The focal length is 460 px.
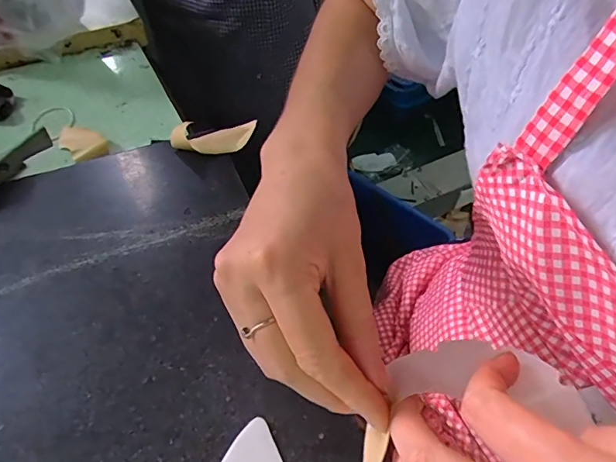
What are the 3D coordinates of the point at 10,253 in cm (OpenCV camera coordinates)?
(-24.4, 1.8, 37.3)

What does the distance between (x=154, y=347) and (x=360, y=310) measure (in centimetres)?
17.9

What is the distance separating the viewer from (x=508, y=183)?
0.696ft

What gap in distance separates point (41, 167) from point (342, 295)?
0.406 meters

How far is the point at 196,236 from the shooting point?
387mm

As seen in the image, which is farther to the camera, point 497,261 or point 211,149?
point 211,149

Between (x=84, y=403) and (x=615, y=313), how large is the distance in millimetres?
301

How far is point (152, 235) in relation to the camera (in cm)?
38.9

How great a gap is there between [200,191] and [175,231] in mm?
50

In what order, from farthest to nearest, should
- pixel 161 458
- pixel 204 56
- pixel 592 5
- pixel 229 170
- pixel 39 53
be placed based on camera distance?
pixel 204 56 > pixel 39 53 > pixel 229 170 > pixel 161 458 > pixel 592 5

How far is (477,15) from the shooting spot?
225 mm

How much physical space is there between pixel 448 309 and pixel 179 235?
0.230m

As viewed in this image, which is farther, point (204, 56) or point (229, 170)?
point (204, 56)

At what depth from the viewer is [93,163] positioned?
17.60 inches

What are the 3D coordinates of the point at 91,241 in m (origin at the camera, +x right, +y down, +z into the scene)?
(-0.182, 0.009, 0.382)

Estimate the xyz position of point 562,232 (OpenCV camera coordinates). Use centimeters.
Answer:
(10.5, 0.0, 19.0)

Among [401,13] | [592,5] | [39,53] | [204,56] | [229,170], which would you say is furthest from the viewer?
[204,56]

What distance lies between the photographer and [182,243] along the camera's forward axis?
382mm

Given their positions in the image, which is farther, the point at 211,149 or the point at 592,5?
the point at 211,149

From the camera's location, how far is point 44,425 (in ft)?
0.944

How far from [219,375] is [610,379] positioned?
0.222 metres

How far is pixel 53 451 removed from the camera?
278mm

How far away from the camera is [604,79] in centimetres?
16.7
